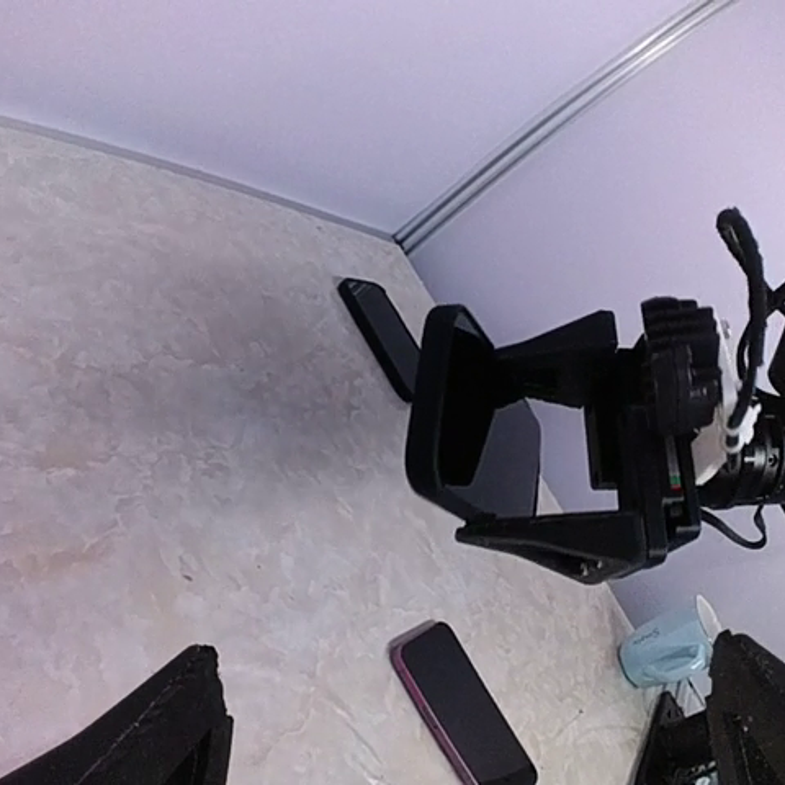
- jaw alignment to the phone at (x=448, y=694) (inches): 0.3 to the left / 9.9 down
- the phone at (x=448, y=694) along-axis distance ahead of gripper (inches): 6.6
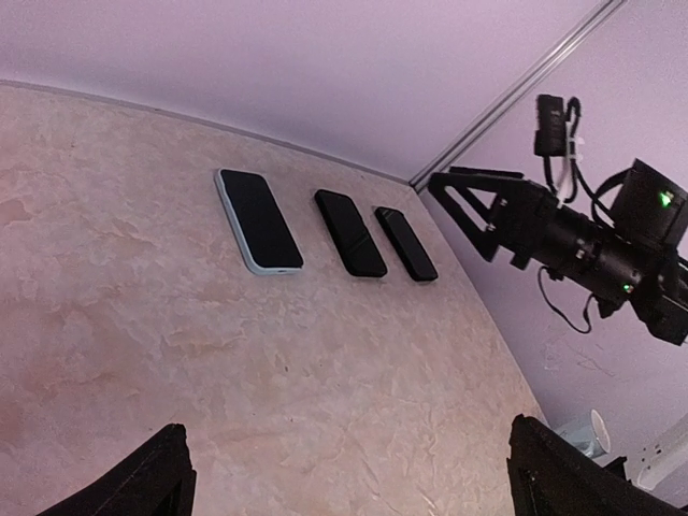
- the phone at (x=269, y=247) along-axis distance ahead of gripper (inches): 12.3
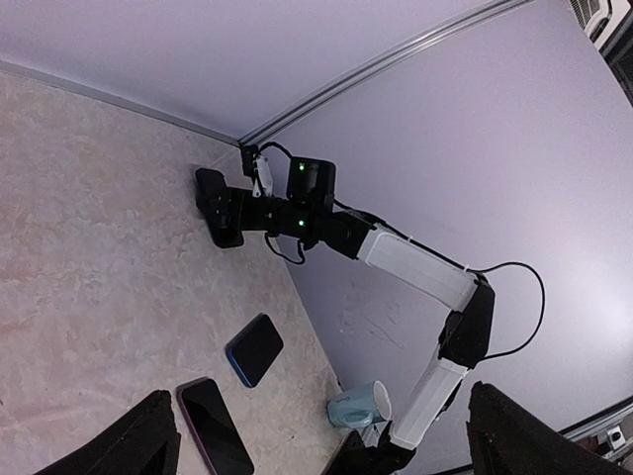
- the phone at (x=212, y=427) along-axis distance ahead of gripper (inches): 7.0
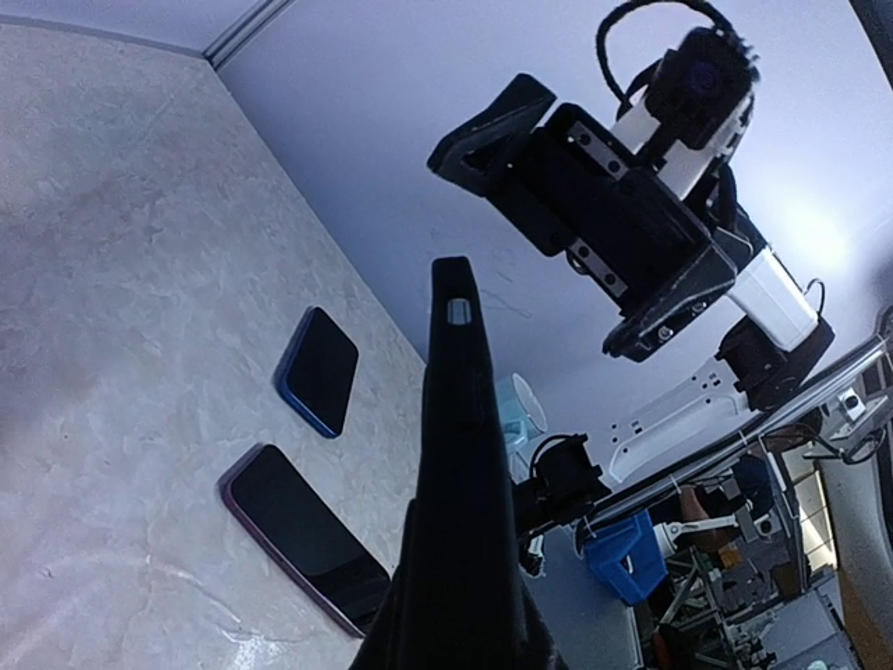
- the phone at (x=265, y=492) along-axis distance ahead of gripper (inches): 6.5
